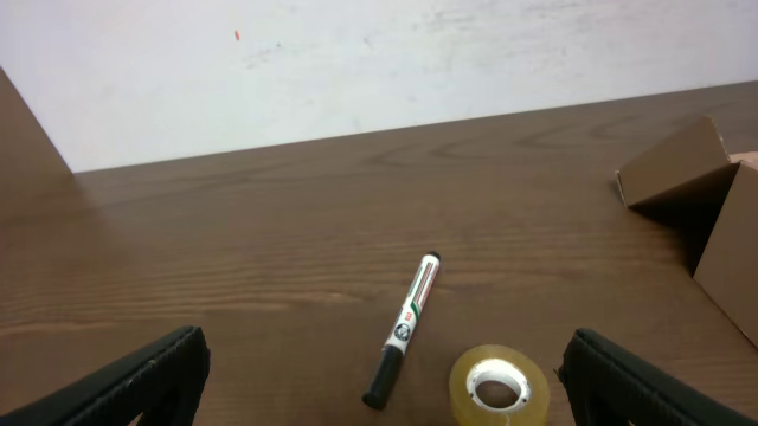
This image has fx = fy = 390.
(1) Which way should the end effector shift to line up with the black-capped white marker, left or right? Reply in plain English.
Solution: The answer is right.
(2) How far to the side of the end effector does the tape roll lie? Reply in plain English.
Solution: 2.6 inches to the right, more or less.
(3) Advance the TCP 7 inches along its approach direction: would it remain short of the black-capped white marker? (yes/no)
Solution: no
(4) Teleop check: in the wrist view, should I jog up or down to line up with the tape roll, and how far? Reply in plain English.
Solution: Looks like 4.4 inches down.
